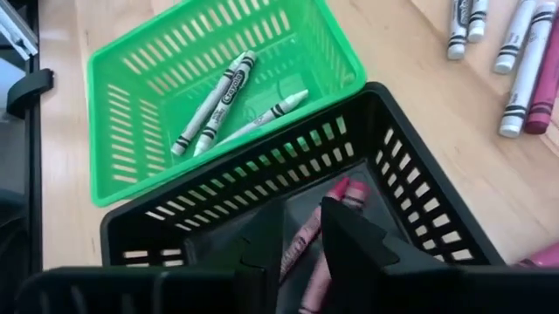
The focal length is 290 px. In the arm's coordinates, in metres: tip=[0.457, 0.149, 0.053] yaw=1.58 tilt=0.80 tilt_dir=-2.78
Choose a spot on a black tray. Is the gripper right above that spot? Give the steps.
Black tray: pixel (262, 174)
Where the gripper would land: (331, 227)
Offset right in the picture: about -0.029 m
Offset up in the picture: about 0.024 m
Picture right, in the arm's axes = (cos(yaw), sin(yaw)) = (cos(1.58), sin(1.58)) = (-0.009, 1.000)
Picture up, in the arm's axes = (-sin(yaw), cos(yaw)) = (-1.000, -0.009)
Move = offset right * picture right + offset up * picture up = -0.029 * (-0.009, 1.000) + 0.024 * (-1.000, -0.009) = (-0.024, -0.029) m
New position = tip + move = (0.457, 0.149) + (-0.024, -0.029) = (0.433, 0.120) m
Distance to move = sqrt((-0.024)^2 + (-0.029)^2) = 0.038 m
Lined up (within 0.02 m)? 0.038 >= 0.02, so no
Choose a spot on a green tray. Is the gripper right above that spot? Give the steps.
Green tray: pixel (130, 132)
Where the gripper would land: (331, 227)
Offset right in the picture: about -0.123 m
Offset up in the picture: about 0.063 m
Picture right, in the arm's axes = (cos(yaw), sin(yaw)) = (cos(1.58), sin(1.58)) = (-0.009, 1.000)
Picture up, in the arm's axes = (-sin(yaw), cos(yaw)) = (-1.000, -0.009)
Move = offset right * picture right + offset up * picture up = -0.123 * (-0.009, 1.000) + 0.063 * (-1.000, -0.009) = (-0.062, -0.124) m
New position = tip + move = (0.457, 0.149) + (-0.062, -0.124) = (0.395, 0.025) m
Distance to move = sqrt((-0.062)^2 + (-0.124)^2) = 0.139 m
Lined up (within 0.02 m)? 0.139 >= 0.02, so no
